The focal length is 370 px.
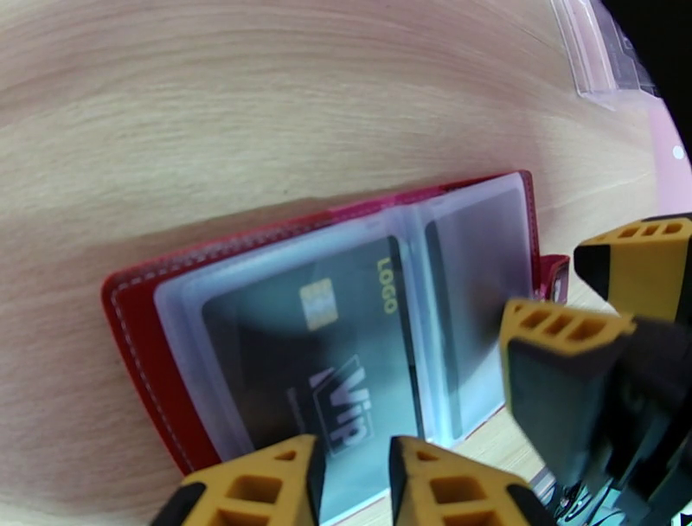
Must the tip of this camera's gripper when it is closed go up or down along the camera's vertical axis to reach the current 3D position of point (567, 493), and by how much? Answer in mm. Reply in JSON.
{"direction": "down", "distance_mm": 168}

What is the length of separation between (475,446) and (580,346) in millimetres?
97

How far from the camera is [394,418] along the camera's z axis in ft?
0.336

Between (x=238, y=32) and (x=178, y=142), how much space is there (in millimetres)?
34

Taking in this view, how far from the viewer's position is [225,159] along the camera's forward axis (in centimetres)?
7.9

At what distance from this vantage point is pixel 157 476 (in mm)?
76

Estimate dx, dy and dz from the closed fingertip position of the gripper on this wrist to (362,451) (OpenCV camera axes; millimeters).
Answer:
(2, 5, 8)

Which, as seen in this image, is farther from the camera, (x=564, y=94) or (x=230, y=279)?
(x=564, y=94)

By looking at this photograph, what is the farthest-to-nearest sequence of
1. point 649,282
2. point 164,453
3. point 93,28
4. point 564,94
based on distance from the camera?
point 564,94 → point 649,282 → point 164,453 → point 93,28

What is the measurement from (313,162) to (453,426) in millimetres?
100

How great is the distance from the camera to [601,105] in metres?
0.206

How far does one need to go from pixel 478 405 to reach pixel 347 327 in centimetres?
7.0

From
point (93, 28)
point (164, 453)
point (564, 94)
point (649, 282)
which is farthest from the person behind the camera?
point (564, 94)

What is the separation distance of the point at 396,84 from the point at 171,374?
0.102 m

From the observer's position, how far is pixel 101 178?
0.064m

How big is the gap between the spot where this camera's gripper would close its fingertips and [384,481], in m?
0.026

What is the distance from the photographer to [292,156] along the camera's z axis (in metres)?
0.088

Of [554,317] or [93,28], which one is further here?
[554,317]

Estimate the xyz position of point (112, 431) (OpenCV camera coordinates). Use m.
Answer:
(-0.059, 0.040, 0.069)

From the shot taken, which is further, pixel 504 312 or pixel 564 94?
pixel 564 94

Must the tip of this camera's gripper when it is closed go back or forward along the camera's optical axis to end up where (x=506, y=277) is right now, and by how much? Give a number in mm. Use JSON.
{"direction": "forward", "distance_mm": 34}

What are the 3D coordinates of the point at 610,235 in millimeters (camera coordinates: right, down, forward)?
(110, -15, 122)

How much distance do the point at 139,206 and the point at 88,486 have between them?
7.8cm

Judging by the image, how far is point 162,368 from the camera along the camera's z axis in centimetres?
6.9

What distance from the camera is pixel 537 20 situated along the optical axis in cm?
15.0

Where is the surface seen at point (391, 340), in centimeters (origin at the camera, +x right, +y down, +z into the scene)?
(1.2, 1.9, 9.7)

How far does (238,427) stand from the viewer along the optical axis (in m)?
0.079
